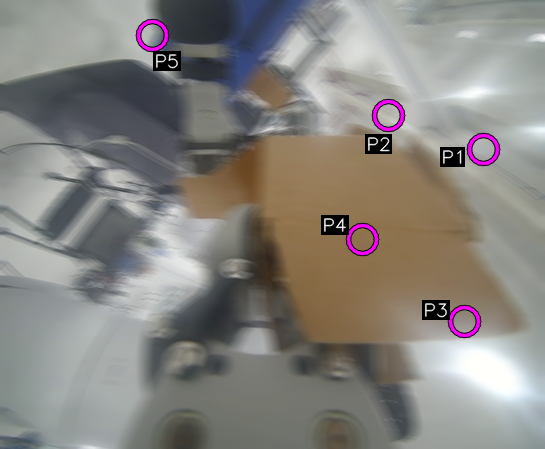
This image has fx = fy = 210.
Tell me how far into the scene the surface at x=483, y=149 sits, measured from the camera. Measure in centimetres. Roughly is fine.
401
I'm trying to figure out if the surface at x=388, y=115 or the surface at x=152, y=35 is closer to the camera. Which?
surface at x=152, y=35
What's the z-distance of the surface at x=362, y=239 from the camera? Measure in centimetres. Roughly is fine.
8
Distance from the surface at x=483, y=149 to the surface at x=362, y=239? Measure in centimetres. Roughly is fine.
630
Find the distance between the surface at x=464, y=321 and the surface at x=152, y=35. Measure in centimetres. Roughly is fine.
57
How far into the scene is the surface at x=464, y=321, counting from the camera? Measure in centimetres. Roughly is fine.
6
